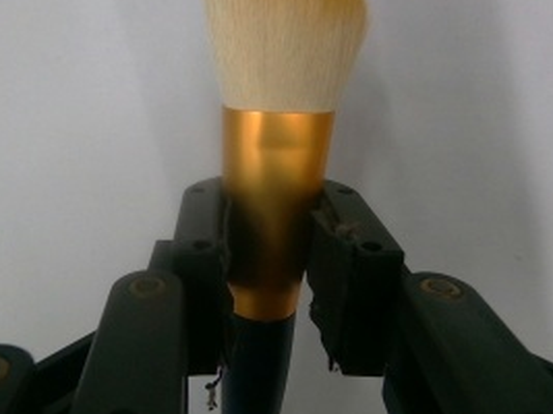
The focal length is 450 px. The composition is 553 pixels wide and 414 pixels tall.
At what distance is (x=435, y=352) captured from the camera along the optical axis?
0.06 meters

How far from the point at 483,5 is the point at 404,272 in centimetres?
9.8

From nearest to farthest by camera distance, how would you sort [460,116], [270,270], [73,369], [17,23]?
1. [73,369]
2. [270,270]
3. [17,23]
4. [460,116]

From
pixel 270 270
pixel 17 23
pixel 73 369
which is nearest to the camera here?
pixel 73 369

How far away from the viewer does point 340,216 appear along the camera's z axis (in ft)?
0.29

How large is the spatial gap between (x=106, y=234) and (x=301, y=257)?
6.6 centimetres

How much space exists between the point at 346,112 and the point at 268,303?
6.5 centimetres

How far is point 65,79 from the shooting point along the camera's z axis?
0.12 meters

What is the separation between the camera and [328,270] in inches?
3.41

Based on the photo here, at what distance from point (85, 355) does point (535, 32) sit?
0.484 ft

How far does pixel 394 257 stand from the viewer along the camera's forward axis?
77mm

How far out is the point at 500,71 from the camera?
14.0cm

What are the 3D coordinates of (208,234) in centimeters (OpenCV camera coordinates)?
(-1.2, 0.5, 8.0)

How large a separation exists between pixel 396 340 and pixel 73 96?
107 millimetres

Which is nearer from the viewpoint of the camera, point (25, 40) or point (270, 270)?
point (270, 270)

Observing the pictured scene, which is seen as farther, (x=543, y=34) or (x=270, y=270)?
(x=543, y=34)

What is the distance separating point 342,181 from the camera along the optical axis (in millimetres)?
139

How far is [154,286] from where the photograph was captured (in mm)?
70

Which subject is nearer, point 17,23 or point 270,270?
point 270,270

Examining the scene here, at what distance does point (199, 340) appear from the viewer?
7.6 cm

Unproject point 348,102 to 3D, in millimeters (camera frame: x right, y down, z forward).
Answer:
(21, -31, 136)

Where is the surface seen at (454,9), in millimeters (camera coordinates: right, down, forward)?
(51, -57, 136)

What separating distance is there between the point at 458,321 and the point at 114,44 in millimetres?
112
